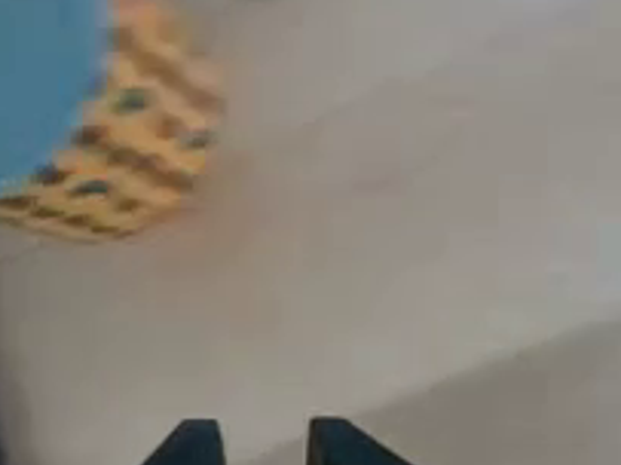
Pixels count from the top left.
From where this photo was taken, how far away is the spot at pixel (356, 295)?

21cm

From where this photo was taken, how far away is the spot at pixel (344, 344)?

21cm

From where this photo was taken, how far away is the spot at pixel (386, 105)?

22cm

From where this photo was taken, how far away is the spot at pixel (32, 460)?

22cm

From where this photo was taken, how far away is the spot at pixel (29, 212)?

19cm

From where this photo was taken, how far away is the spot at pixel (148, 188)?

21cm

